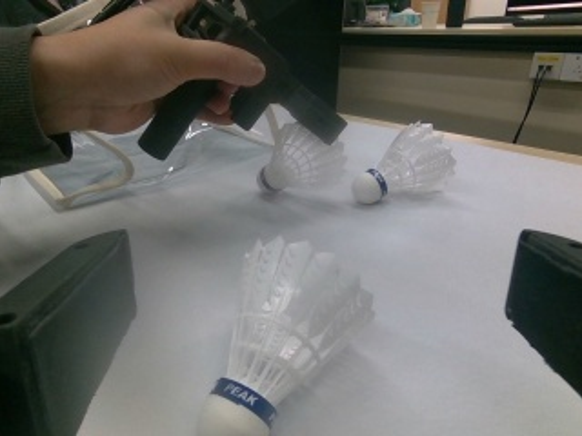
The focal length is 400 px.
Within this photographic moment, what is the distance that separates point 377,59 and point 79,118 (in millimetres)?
1675

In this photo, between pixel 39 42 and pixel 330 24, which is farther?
pixel 330 24

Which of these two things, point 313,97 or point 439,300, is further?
point 313,97

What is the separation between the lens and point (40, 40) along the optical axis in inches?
8.35

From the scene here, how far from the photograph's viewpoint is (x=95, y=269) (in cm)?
7.3

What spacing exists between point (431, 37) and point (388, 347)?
160.1cm

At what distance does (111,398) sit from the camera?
0.17 meters

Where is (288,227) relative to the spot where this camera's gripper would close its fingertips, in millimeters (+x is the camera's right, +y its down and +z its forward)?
(-9, 1, 184)

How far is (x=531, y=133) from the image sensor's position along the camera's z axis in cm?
139.4

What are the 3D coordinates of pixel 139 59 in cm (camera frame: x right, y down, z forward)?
(-8.4, -8.8, 21.6)

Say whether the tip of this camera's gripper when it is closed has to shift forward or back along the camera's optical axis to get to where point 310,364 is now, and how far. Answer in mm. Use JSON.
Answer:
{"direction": "forward", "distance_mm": 39}

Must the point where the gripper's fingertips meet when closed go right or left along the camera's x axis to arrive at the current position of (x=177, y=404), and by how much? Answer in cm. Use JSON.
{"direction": "left", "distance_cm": 5.4}

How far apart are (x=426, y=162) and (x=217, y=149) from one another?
0.815 feet

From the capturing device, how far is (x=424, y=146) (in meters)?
0.32

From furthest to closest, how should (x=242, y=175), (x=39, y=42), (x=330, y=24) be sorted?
(x=330, y=24) → (x=242, y=175) → (x=39, y=42)

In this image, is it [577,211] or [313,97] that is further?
[577,211]

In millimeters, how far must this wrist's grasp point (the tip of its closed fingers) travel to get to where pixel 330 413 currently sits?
86

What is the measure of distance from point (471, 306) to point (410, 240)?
0.230 feet

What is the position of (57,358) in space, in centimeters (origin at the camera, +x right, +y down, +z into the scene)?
(-3.6, 2.2, 6.0)

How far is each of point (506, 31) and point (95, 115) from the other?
148.6 centimetres

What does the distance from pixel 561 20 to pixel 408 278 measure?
1.53 m

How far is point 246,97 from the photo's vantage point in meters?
0.26

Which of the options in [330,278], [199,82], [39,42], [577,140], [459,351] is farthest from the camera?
[577,140]

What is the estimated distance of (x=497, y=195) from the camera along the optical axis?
0.33m

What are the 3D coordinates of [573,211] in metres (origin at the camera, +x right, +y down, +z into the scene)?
(0.214, -0.005, 0.302)

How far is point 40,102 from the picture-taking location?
0.710ft

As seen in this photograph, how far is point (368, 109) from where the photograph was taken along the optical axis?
1824 mm
